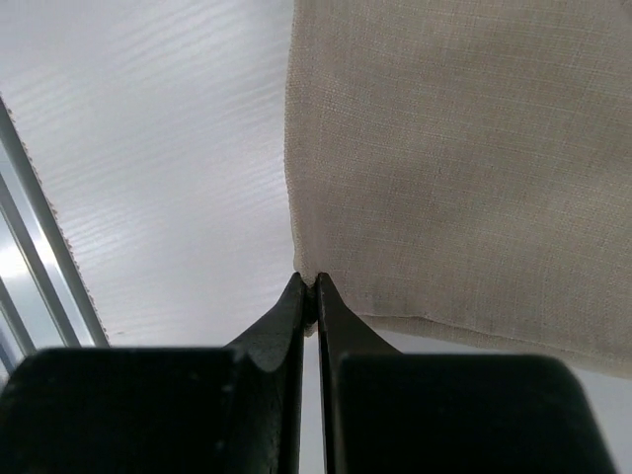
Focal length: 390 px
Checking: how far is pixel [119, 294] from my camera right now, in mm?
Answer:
200 mm
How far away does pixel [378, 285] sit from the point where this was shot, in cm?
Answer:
16.4 cm
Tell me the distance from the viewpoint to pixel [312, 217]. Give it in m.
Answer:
0.161 m
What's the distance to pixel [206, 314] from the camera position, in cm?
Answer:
19.4 cm
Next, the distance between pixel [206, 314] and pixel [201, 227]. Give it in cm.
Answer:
4.5 cm
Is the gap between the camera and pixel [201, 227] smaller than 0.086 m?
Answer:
no
